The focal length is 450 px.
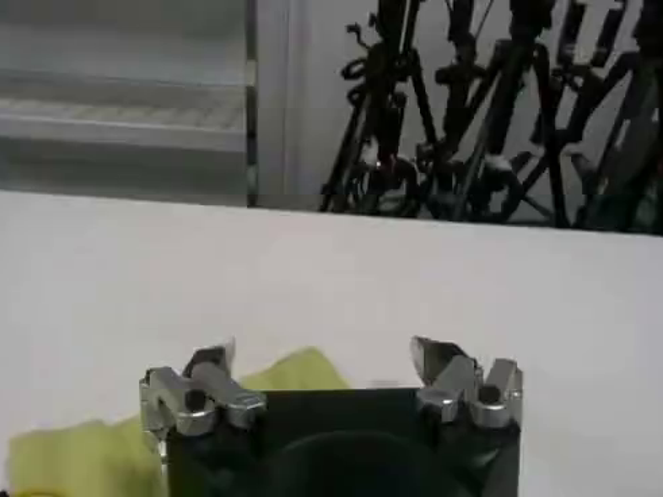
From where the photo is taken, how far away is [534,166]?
1.188m

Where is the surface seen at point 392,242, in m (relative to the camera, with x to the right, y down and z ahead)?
(0.050, -0.005, 0.379)

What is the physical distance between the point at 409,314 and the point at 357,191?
67.2 centimetres

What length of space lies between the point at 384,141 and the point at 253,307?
2.074 ft

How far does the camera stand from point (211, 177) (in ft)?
4.043

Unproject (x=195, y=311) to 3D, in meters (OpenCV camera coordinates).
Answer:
(-0.087, 0.040, 0.279)

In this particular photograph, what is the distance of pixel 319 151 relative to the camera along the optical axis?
138.5 cm

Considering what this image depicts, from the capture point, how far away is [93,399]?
0.215 m

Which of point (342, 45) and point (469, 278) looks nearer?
point (469, 278)

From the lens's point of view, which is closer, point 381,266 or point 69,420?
point 69,420

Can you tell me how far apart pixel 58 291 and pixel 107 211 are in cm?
12.2

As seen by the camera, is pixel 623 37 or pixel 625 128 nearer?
pixel 625 128

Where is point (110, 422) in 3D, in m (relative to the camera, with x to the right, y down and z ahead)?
(-0.104, 0.081, 0.204)

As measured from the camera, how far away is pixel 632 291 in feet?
1.120

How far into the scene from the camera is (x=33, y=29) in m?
1.096

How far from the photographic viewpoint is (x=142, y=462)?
0.184 meters

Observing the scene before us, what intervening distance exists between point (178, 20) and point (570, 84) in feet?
3.145

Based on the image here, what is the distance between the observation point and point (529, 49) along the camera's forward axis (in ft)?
3.004

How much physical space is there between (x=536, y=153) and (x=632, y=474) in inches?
43.63

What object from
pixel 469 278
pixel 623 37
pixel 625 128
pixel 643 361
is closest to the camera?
pixel 643 361

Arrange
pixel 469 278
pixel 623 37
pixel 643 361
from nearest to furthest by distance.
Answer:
pixel 643 361 < pixel 469 278 < pixel 623 37

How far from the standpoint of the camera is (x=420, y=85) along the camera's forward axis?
0.956 m

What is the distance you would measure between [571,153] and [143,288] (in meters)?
1.175
